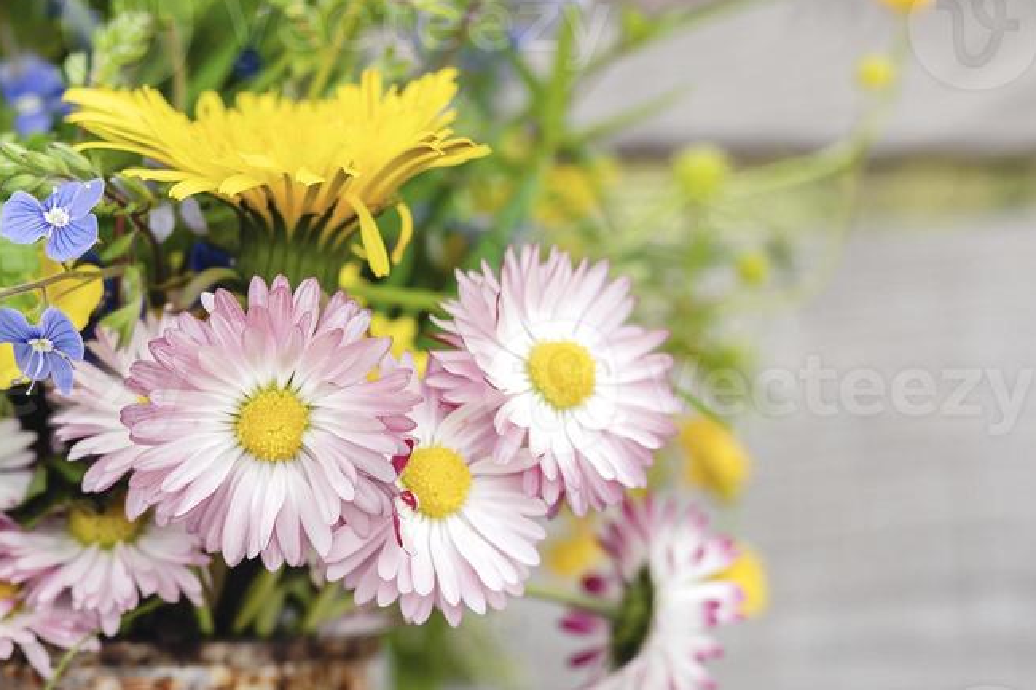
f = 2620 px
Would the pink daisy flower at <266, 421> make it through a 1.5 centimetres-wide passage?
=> Nope.
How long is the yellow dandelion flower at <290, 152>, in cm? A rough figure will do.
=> 4 centimetres.
